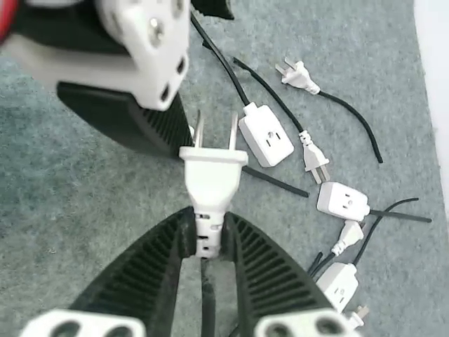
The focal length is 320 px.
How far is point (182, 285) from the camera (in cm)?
25.6
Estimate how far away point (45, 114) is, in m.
0.22
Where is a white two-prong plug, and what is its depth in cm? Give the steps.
Position in the image: (212, 170)
Edges: (187, 187), (239, 179)
Apparent size = √((239 − 187)² + (187 − 179)²) = 53 px
Real size ≈ 2.0 cm
Depth = focal length × real size ÷ apparent size = 320 × 2.0 ÷ 53 = 12.1 cm
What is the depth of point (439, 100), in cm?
40.3
